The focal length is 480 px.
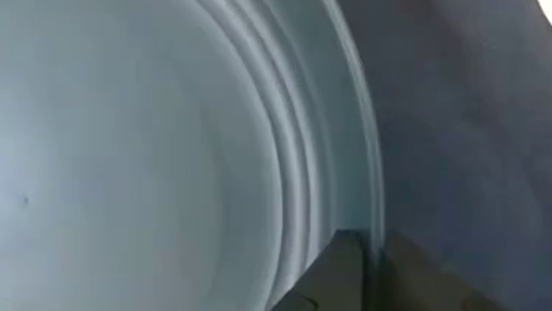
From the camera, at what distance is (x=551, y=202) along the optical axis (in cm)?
11.7

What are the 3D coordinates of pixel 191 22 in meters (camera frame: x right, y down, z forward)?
(-0.021, -0.033, 0.122)

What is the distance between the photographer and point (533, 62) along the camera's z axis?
118mm

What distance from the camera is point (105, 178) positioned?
0.430 ft

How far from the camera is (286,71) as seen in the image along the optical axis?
4.53 inches

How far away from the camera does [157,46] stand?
0.126 m

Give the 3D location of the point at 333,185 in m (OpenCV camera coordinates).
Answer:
(0.014, 0.007, 0.113)

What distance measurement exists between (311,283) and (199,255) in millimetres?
58

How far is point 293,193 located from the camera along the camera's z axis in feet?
0.389

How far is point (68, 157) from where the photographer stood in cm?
13.3

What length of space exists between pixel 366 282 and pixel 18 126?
101mm

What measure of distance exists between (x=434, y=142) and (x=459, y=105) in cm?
1.1

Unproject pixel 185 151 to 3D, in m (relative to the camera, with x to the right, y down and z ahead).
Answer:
(-0.023, -0.001, 0.127)

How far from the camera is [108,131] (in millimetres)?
130

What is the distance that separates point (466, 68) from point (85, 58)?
0.099 m

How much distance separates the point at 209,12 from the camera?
0.390ft

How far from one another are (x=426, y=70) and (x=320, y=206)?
45 mm

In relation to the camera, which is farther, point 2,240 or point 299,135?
point 2,240
